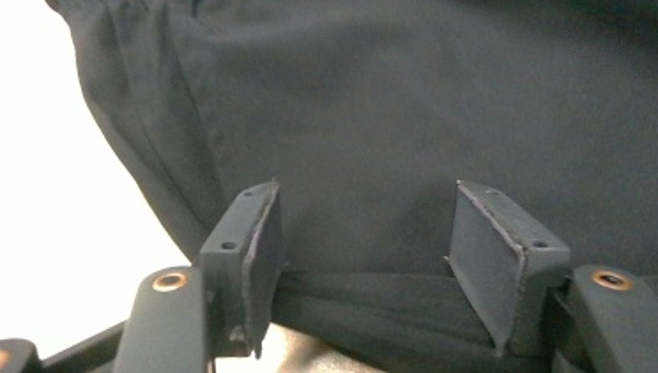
Q: What depth would a depth sensor at the camera report for the trousers @ <398, 99>, in cm? No need to be exact. Say it as you would aloud.
A: thirteen centimetres
Q: I'm wondering how far point <448, 112> is from point <395, 285>. Measure in cm. No need to be exact. Say it as you would aloud.
A: six centimetres
Q: how far between point <52, 45> and the trousers @ <398, 99>
Measure in cm. No need to be exact. Say it as you would aloud.
A: sixteen centimetres
Q: From the camera's point of view, is point <395, 285> or point <52, 45> farther away?
A: point <52, 45>
Q: Please report the distance between the lens and point <448, 112>. Measure in cm. No need to be exact. Say it as you would aloud.
A: thirteen centimetres
Q: Of point <57, 342> and point <393, 324>, which lies nearer to the camera?
A: point <393, 324>
Q: I want to know how far point <646, 220> is from the camera. Measure in cm. No need to be exact. Say it as you would aloud.
A: ten centimetres
Q: Distance between point <393, 324> and point <57, 342> please
Measure in cm. No need to be exact. Say it as you would aloud.
A: ten centimetres
